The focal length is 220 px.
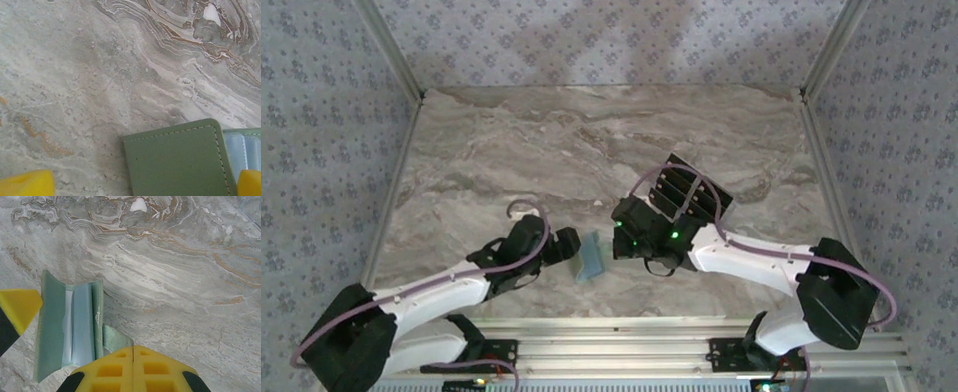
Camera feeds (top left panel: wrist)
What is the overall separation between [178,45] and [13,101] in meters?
0.120

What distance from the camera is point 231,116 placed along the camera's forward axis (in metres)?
0.189

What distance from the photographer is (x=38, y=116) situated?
0.395 feet

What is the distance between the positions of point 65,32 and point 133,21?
0.158 ft

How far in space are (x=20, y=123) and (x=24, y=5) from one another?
6.4 centimetres

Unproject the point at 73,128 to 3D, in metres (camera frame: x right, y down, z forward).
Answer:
(-0.032, 0.018, 0.128)

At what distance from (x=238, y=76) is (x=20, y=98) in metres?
0.178

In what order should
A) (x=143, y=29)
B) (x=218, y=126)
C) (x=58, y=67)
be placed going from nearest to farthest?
(x=218, y=126)
(x=58, y=67)
(x=143, y=29)

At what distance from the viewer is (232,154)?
119mm

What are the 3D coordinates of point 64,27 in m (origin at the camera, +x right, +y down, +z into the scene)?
(-0.039, -0.041, 0.132)

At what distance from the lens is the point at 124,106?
0.144 m

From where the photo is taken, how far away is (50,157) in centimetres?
12.1

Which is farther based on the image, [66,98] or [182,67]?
[182,67]

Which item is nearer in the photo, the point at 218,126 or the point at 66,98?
the point at 218,126

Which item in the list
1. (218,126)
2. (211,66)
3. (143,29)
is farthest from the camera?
(211,66)

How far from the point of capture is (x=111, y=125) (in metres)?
0.138

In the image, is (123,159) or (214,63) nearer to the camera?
(123,159)

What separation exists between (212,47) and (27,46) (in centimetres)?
14.3

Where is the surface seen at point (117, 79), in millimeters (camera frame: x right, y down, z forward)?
(-8, -12, 144)

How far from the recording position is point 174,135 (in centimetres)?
11.0

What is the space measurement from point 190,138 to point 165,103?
57 mm

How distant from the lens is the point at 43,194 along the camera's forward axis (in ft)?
0.283

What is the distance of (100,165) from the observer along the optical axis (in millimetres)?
132
